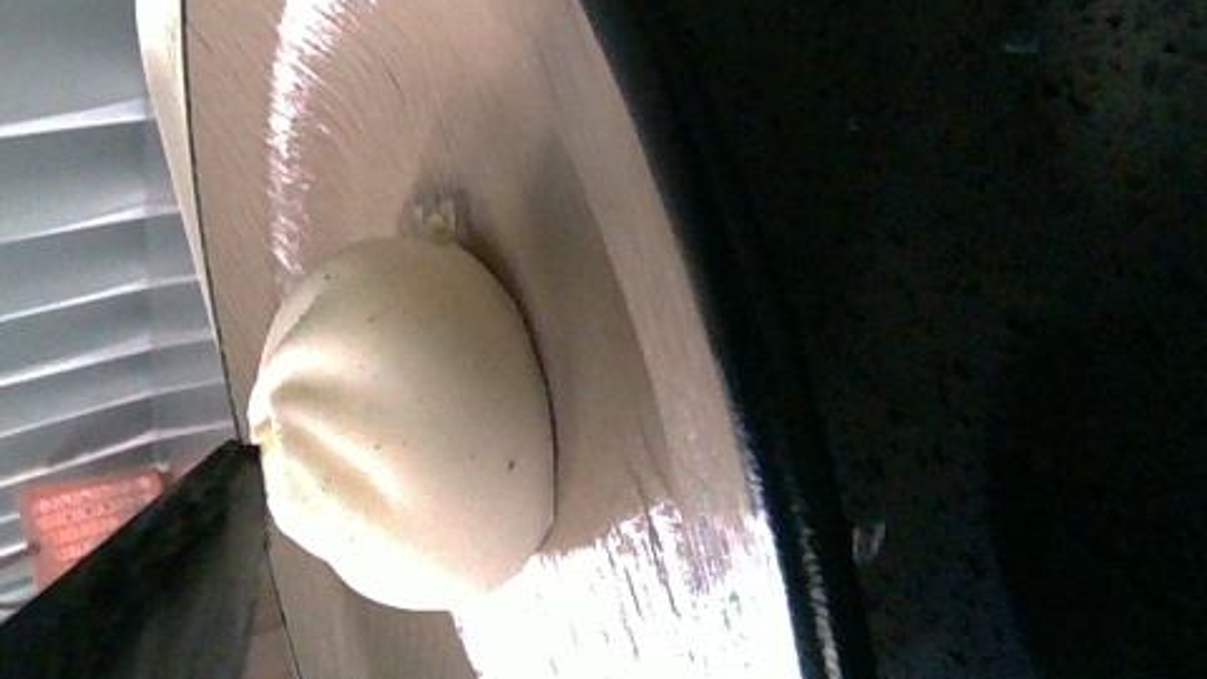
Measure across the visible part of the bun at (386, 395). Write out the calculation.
Real size ≈ 5.3 cm
Edge pixels: (312, 270), (499, 586)
Size in pixels = √((499 − 312)² + (586 − 270)²) = 367 px
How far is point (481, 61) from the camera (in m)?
0.135
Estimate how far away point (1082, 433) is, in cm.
9.2
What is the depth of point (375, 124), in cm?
17.9
